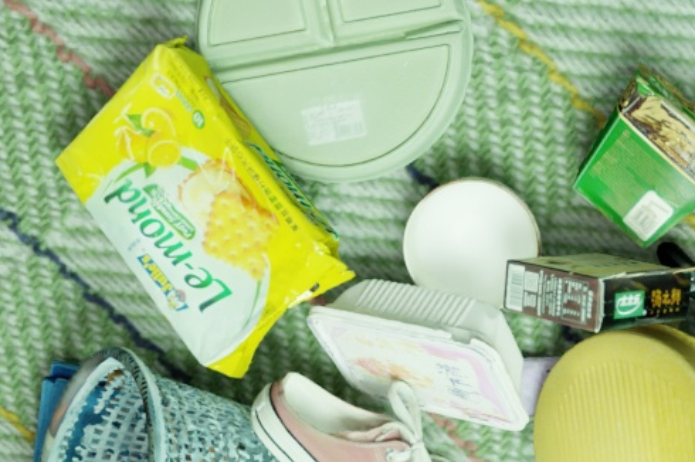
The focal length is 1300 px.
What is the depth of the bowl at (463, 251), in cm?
109.1
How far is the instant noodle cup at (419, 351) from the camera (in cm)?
108.2
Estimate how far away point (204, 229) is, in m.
1.02
